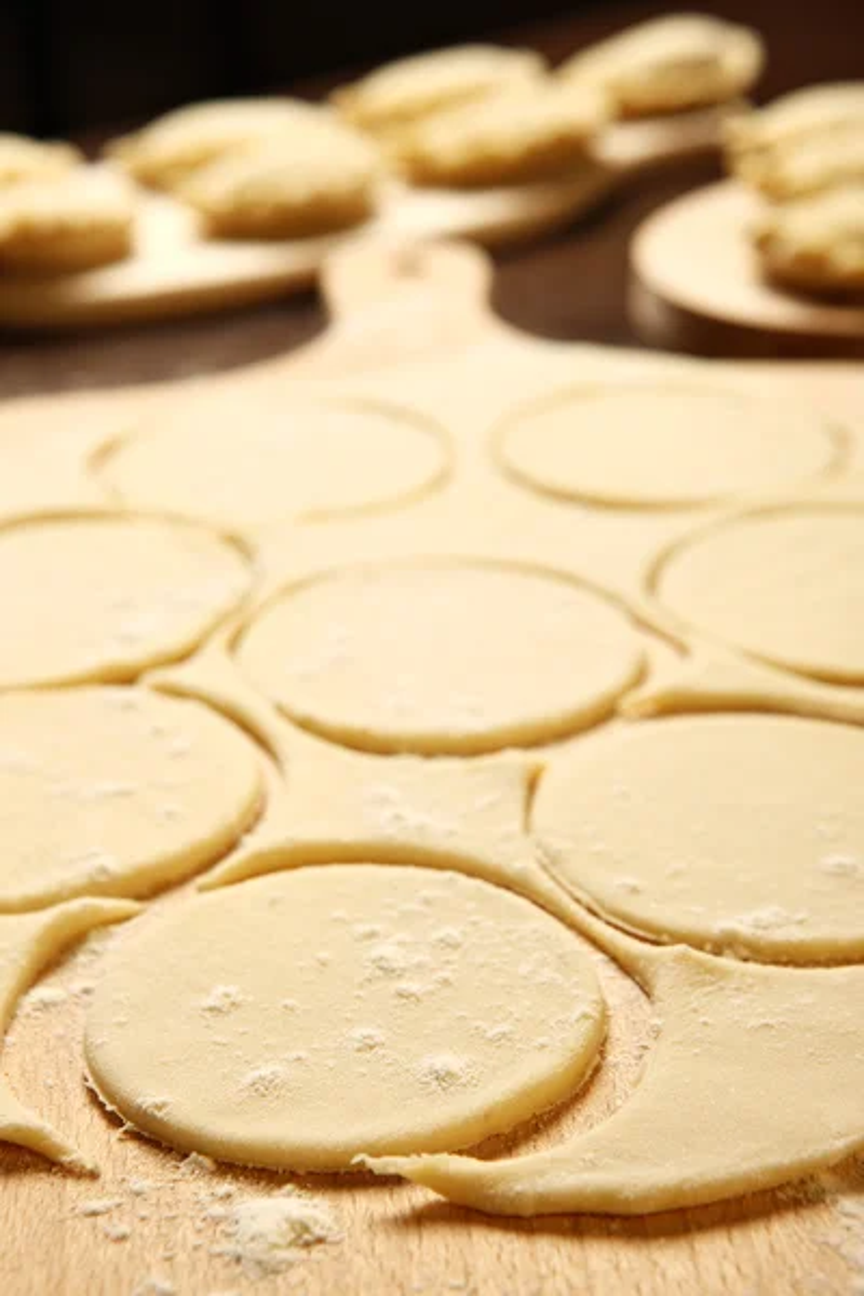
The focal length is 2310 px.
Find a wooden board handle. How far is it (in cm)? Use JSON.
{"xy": [405, 275], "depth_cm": 65.8}
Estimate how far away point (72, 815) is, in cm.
41.2
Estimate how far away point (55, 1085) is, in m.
0.37
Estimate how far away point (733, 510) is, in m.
0.51
